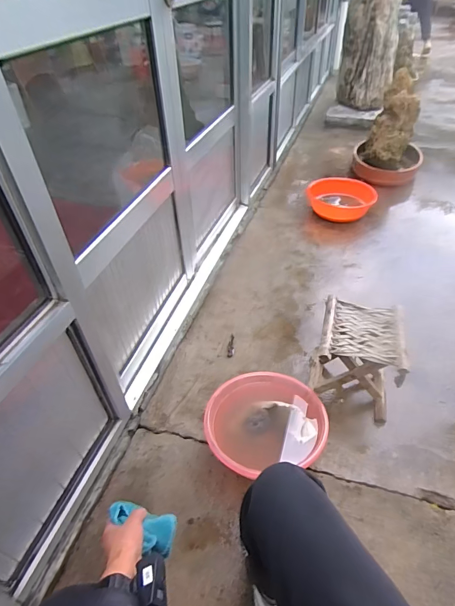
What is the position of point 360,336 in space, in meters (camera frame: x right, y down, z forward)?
(0.389, 0.104, 1.056)

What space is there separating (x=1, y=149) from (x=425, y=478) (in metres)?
1.161

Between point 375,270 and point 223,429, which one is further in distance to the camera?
point 375,270

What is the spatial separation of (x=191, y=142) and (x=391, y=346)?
0.965m

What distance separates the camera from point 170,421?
111.4cm

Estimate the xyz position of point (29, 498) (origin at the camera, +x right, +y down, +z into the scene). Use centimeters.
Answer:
(-43.5, 43.8, 80.9)

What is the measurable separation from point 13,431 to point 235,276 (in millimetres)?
1092

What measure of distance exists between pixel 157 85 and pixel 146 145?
0.283 m

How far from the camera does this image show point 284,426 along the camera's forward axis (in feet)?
3.282

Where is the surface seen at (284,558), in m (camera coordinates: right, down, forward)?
(0.077, 0.345, 0.458)

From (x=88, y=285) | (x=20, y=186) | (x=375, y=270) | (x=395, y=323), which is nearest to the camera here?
(x=20, y=186)

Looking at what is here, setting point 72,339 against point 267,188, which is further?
point 267,188

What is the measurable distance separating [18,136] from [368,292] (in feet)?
4.222

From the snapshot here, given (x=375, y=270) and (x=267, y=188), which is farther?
(x=267, y=188)

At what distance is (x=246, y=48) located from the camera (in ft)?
5.230

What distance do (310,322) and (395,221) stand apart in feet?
3.227

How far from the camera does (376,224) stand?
205.3 cm

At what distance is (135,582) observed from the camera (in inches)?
17.06

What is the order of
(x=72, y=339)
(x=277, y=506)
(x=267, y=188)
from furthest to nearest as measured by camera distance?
(x=267, y=188) > (x=72, y=339) > (x=277, y=506)

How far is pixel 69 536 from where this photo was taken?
2.901ft

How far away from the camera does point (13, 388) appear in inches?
27.29

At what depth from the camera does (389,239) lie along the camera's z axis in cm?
181.9

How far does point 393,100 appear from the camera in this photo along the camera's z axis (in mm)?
2070
